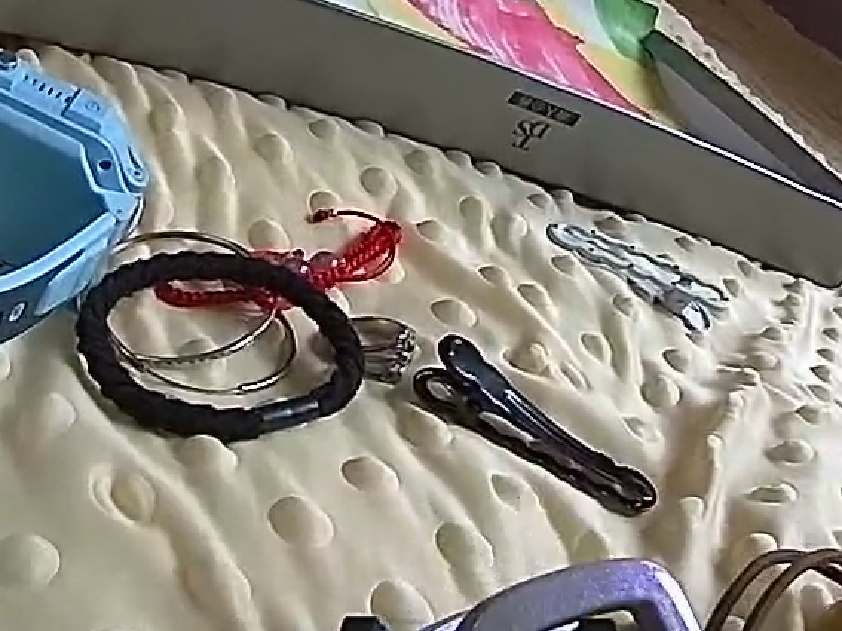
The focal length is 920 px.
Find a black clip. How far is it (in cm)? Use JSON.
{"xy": [462, 388], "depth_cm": 19.3}
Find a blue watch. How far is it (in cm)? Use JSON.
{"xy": [0, 159], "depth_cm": 15.3}
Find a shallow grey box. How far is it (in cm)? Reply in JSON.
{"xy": [734, 180], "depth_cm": 30.1}
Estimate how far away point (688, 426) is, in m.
0.22
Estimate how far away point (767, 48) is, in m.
1.28
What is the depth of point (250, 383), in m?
0.18
